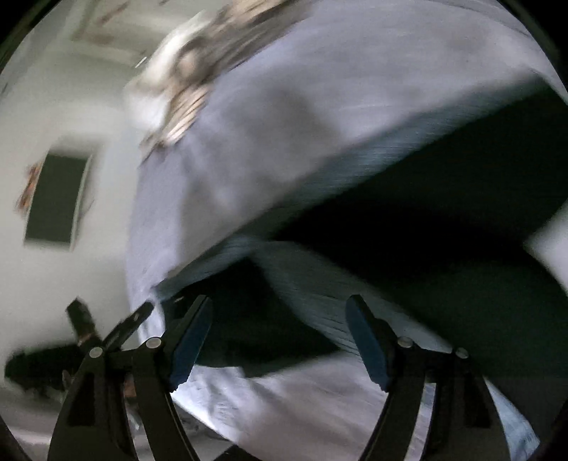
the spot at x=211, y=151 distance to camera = 356 mm
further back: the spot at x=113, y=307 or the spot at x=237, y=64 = the spot at x=113, y=307
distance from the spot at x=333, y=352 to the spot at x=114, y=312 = 1484 mm
